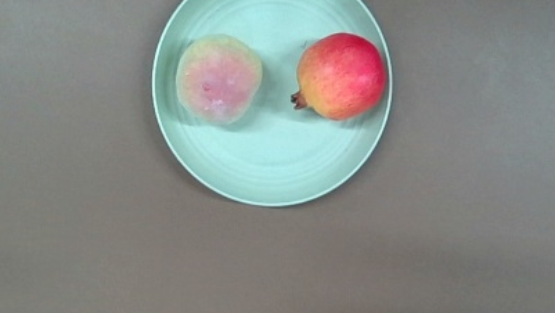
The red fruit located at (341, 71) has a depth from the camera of 18.0 inches.
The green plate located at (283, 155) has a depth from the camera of 21.1 inches.
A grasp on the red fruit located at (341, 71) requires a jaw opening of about 3.1 inches.
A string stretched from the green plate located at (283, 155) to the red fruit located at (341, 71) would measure 4.4 inches.
